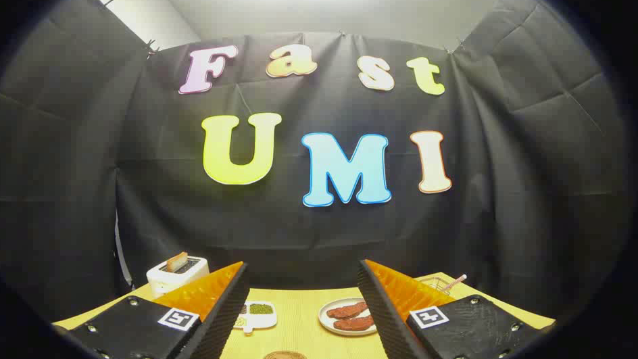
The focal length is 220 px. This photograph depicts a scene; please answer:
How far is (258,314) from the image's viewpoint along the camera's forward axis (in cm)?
50.7

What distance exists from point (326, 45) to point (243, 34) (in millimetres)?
473

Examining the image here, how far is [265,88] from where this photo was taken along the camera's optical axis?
2.867 ft

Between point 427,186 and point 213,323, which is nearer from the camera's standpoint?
point 213,323

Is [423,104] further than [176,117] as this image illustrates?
Yes

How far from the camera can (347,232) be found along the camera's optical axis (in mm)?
815

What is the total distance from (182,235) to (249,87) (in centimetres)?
77.1

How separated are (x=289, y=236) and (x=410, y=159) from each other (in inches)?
24.13

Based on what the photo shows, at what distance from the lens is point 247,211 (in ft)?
2.547

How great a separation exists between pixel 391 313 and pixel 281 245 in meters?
0.744

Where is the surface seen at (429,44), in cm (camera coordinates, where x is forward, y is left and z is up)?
(106.9, -75.7, 101.6)

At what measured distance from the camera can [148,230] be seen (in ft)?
2.292

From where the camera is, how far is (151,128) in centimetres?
76.5

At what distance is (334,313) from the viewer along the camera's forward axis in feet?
1.681

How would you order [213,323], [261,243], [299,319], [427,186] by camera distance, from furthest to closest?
[427,186], [261,243], [299,319], [213,323]

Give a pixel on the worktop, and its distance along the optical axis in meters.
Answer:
(298, 338), 0.407 meters

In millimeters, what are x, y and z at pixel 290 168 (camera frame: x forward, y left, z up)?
(827, 108, 50)

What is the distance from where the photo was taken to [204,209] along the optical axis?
75.3cm
